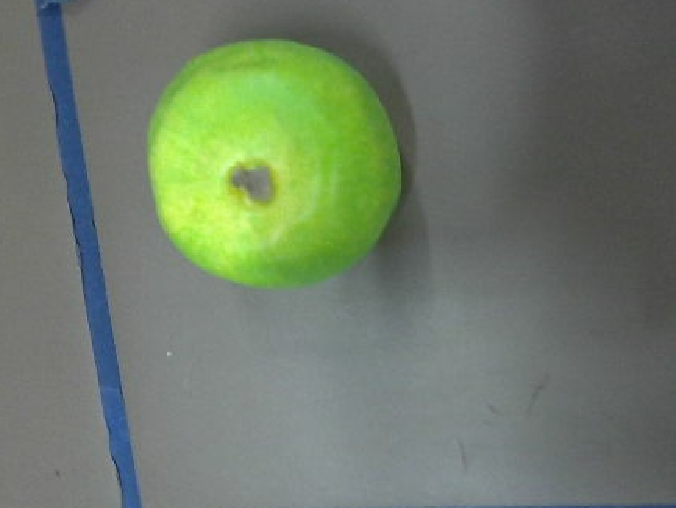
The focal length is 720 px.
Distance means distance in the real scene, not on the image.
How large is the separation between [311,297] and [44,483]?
143 millimetres

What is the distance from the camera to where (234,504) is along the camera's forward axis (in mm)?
295

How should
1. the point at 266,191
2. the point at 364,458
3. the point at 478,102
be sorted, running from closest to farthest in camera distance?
the point at 266,191 → the point at 478,102 → the point at 364,458

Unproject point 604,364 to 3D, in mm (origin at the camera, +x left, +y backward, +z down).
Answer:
(-98, -258, 41)

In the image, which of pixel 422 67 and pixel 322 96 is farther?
pixel 422 67

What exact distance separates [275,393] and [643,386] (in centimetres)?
14.0

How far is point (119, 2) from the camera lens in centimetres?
27.5

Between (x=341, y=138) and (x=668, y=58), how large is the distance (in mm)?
120

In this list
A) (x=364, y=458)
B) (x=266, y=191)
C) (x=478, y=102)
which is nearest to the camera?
(x=266, y=191)

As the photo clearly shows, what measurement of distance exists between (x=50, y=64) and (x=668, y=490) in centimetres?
28.1

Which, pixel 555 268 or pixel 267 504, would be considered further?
pixel 267 504

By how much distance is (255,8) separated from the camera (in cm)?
26.5

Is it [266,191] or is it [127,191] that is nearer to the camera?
[266,191]

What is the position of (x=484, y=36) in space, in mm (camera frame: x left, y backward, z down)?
(-51, -250, -75)

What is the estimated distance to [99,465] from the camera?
12.00 inches

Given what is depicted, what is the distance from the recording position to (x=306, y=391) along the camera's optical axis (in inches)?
11.11

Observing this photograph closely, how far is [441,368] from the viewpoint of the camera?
27.0cm

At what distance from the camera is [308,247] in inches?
8.32

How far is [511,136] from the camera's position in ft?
0.83

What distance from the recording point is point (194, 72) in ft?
0.72

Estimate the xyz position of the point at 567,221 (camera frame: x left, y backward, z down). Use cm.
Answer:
(-8.2, -25.3, -1.2)

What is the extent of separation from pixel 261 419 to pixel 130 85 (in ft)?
0.45

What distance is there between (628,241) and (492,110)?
0.07 meters
